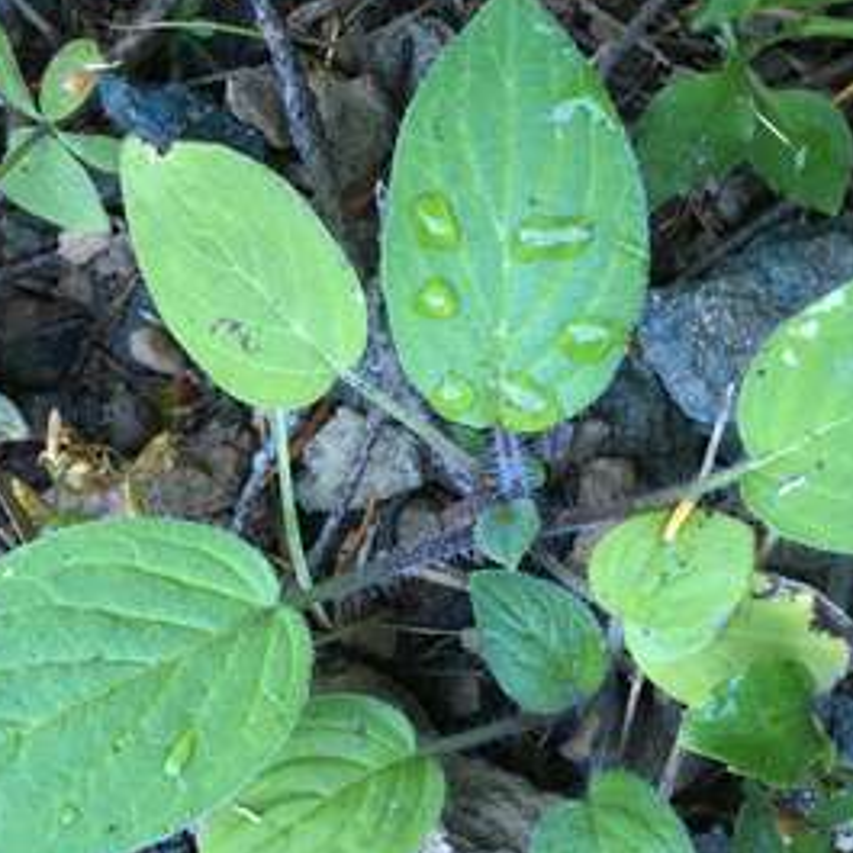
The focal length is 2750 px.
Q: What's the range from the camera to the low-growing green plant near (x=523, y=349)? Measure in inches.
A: That's 10.7 in.
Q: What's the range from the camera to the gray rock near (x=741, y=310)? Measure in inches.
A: That's 12.2 in.
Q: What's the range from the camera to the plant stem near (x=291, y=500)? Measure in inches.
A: That's 11.3 in.
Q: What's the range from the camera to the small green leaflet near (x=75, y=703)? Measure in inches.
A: That's 10.3 in.
